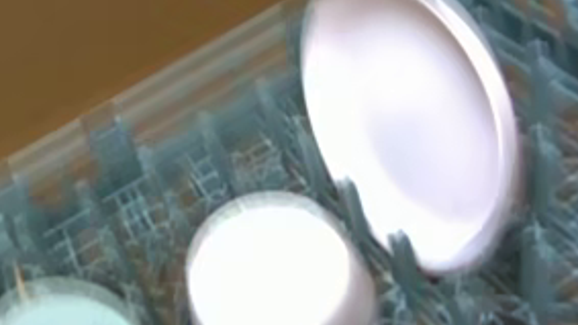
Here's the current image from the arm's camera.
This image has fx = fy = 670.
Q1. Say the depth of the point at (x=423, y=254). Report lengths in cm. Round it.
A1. Approximately 44 cm

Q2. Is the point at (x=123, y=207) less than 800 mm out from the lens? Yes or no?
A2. Yes

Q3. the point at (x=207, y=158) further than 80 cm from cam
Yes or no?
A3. No

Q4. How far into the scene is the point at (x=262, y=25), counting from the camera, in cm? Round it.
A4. Approximately 55 cm

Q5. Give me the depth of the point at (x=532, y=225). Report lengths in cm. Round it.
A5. Approximately 47 cm

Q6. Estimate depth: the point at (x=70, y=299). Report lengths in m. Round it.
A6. Approximately 0.40 m

